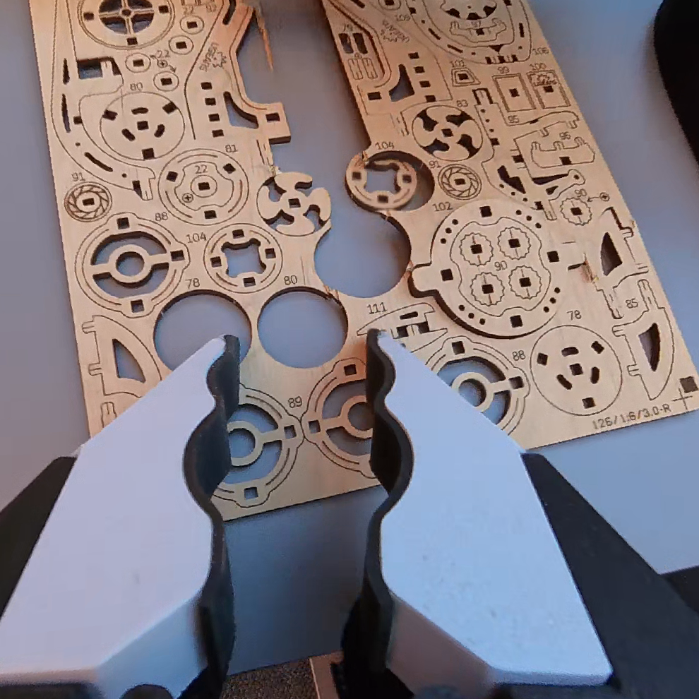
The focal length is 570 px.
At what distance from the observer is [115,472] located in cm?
8.7

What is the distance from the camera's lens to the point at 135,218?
16.3cm

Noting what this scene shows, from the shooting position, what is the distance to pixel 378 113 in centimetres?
18.8

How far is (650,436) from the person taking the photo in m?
0.164

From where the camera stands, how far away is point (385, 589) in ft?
0.231

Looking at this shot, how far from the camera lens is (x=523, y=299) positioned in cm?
17.0

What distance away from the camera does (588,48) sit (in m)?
0.216

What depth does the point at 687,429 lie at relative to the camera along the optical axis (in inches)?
6.56

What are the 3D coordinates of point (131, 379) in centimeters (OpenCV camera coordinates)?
(-5.9, 0.8, 14.7)

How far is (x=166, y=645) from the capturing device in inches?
2.52
